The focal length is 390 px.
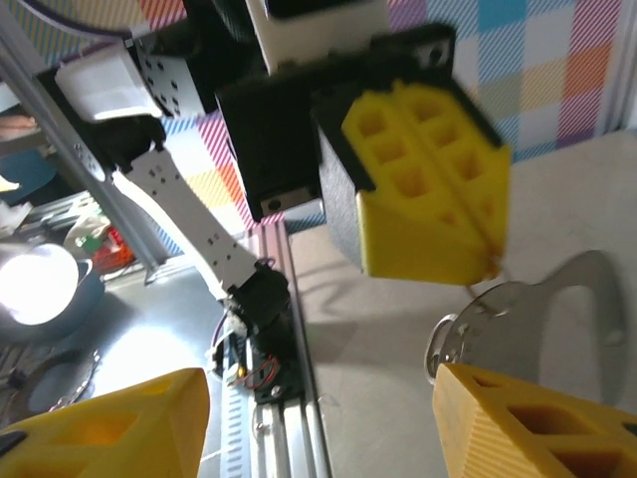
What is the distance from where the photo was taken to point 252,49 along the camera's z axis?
0.230m

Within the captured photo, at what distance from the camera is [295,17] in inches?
4.68

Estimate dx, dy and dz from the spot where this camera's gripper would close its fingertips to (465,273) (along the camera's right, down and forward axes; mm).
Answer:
(41, -26, 17)

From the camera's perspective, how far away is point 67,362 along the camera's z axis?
26.87 inches

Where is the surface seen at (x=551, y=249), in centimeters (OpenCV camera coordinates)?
(36.8, 1.4, 60.0)

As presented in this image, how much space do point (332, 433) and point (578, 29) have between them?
802 millimetres

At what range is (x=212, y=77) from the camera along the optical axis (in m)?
0.236

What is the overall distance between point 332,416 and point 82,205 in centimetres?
102.8

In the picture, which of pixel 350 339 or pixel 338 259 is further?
pixel 338 259

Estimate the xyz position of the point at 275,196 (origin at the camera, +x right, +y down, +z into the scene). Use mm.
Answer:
(-17, -19, 168)

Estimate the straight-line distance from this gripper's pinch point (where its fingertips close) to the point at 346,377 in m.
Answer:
0.462

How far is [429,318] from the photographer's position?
56.5 centimetres

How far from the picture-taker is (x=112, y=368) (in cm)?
65.2

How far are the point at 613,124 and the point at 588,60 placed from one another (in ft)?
0.538

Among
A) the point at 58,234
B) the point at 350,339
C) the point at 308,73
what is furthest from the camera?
the point at 58,234

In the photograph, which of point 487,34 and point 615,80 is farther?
point 615,80

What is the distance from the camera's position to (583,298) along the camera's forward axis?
1.717 feet

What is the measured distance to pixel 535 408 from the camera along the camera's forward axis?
71 millimetres

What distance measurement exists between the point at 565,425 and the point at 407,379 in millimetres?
465

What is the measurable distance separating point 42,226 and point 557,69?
134.6 centimetres

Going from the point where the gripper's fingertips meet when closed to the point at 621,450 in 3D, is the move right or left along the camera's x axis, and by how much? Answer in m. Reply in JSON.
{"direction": "right", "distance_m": 0.044}

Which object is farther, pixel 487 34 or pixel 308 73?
pixel 487 34

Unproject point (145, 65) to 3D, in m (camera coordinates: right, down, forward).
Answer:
(-0.117, -0.121, 0.269)

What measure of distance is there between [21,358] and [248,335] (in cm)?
51.5

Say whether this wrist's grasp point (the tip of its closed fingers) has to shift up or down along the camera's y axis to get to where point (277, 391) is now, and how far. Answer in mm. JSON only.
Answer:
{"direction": "down", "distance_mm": 168}

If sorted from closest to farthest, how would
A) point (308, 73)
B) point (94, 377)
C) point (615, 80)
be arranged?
1. point (308, 73)
2. point (94, 377)
3. point (615, 80)

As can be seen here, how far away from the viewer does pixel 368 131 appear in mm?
125
